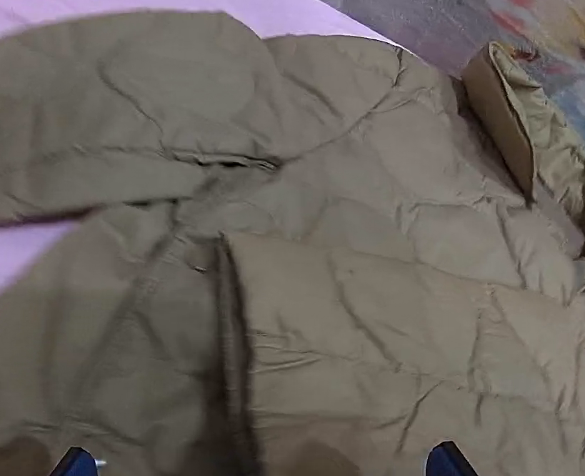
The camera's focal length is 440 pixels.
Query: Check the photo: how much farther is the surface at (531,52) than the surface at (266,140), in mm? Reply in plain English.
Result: Something like 138mm.
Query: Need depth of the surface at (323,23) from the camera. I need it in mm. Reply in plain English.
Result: It's 380mm away.
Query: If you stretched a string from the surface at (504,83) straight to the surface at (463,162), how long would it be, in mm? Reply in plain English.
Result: ~76mm
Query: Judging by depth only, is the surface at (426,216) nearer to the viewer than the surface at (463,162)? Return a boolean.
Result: true
